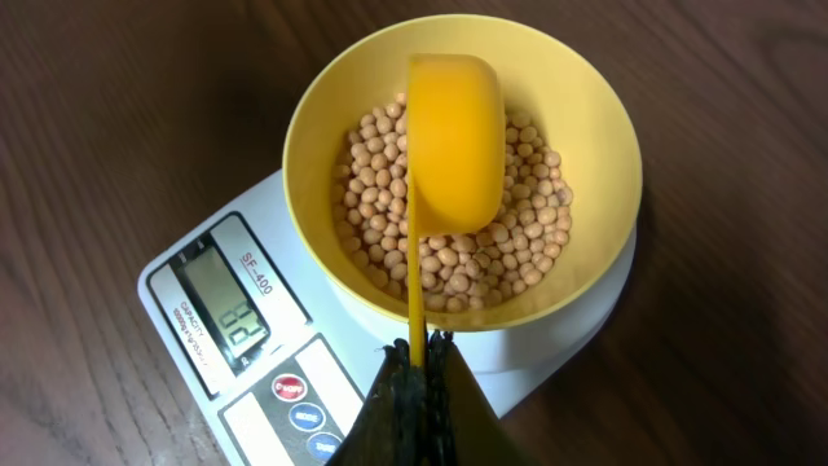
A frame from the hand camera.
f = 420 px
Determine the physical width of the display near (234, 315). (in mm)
Around 18 millimeters.

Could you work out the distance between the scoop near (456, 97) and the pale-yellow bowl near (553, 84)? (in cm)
Around 5.6 centimeters.

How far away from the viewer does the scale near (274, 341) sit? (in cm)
Around 18.3 centimeters.

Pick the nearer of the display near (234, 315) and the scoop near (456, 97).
The scoop.

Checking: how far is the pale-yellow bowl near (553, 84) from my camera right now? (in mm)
Around 161 millimeters.

